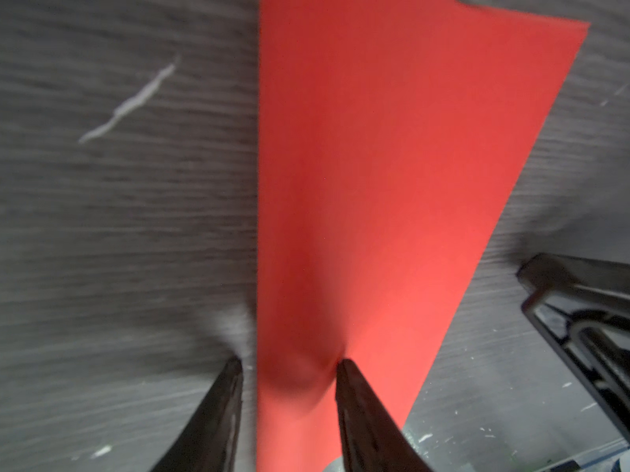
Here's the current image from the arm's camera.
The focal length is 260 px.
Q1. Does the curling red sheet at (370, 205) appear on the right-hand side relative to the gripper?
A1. Yes.

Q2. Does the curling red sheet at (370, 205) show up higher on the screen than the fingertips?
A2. Yes.

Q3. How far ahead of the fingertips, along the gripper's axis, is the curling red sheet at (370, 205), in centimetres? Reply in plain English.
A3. The approach-axis offset between the TCP and the curling red sheet at (370, 205) is 0.8 cm.

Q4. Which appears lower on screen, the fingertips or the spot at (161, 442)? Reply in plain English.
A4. The spot at (161, 442) is lower in the frame.

